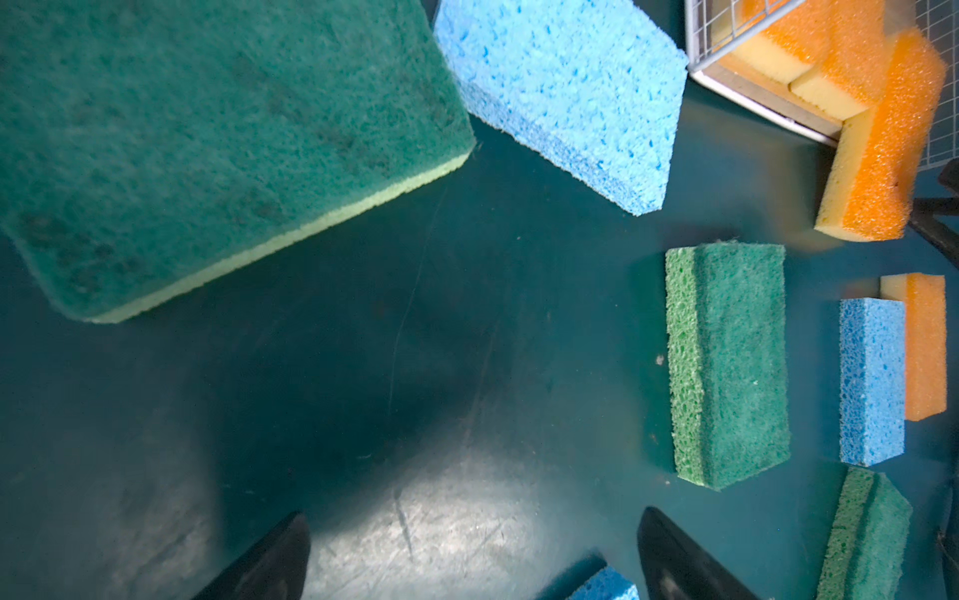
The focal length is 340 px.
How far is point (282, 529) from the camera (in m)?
0.083
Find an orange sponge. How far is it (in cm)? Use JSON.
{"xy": [867, 198], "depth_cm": 21.8}
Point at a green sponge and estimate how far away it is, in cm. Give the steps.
Pixel: (724, 280)
Opposite edges: (724, 242), (731, 483)
Size in the image = sqrt((731 - 724)^2 + (483 - 242)^2) = 241 px
Physical size ≈ 11.1 cm
Distance from the camera = focal length * physical size / size in the image = 340 * 11.1 / 241 = 15.7 cm
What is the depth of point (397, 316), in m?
0.118
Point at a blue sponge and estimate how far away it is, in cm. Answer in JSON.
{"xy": [571, 71], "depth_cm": 13.1}
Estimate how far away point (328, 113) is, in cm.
9.2
